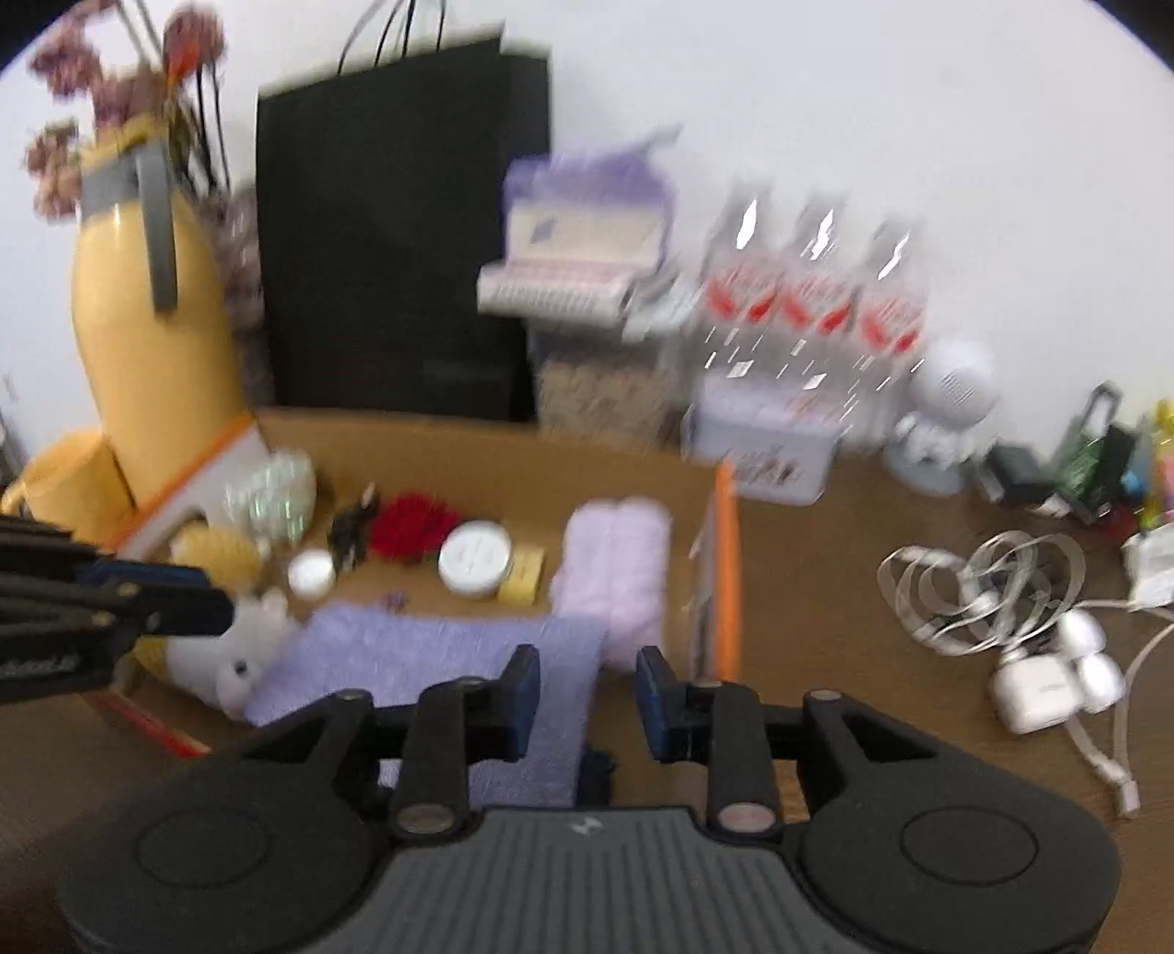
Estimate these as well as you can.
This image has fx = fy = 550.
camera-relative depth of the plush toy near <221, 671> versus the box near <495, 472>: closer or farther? closer
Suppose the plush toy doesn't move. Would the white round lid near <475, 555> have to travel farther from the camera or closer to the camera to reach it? closer
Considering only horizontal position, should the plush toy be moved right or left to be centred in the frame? right
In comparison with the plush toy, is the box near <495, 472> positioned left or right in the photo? right
